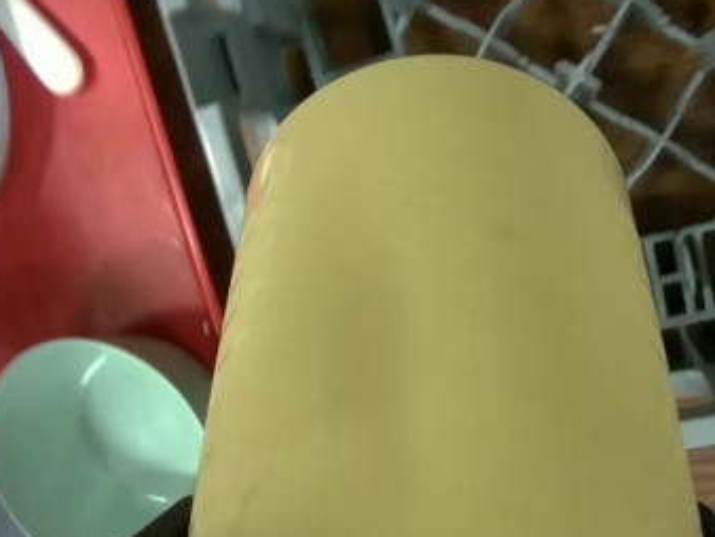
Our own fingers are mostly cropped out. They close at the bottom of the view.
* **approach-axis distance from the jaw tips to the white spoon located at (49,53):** 0.25 meters
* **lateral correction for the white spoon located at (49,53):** Left
